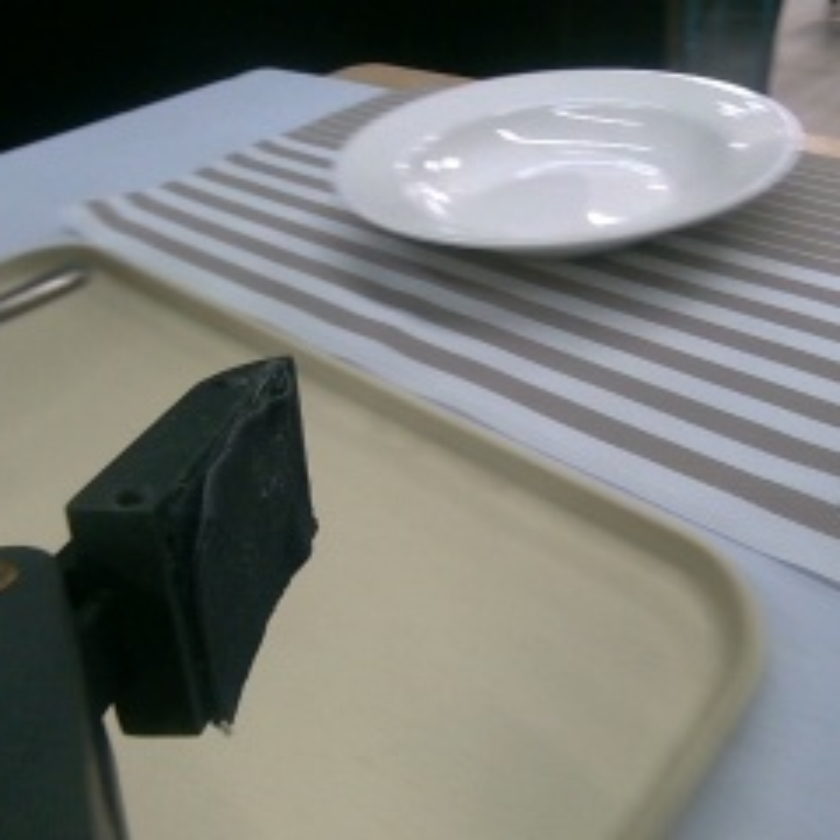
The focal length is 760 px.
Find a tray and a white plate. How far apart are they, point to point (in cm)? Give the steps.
Tray: at (505, 673), depth ≈ 18.1 cm
White plate: at (547, 166), depth ≈ 40.4 cm
Offset across the image ≈ 19.6 cm
Depth offset = 40.4 - 18.1 = 22.3 cm
Straight-line distance = √(offset across the image² + depth offset²) = √(19.6² + 22.3²) = 29.7 cm
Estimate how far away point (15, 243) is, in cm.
40.2
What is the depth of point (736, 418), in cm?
24.9
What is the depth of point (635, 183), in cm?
37.7
